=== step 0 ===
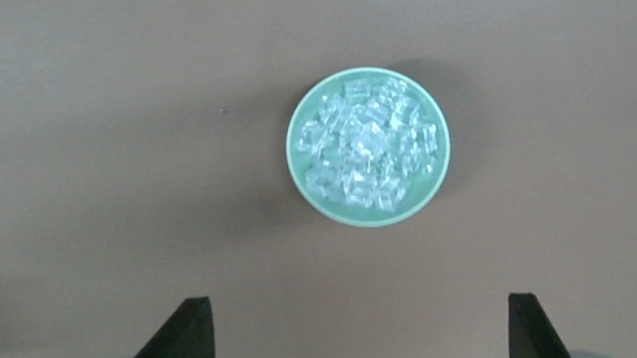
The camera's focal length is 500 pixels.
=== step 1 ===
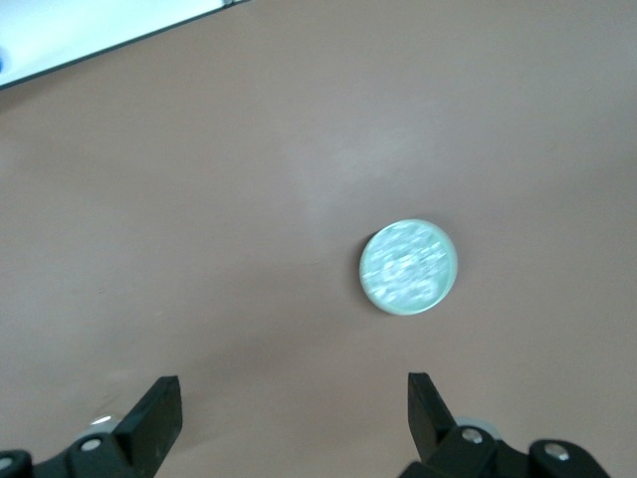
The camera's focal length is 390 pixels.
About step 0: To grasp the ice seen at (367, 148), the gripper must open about 119 millimetres.
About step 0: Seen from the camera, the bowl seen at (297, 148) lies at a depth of 423 millimetres.
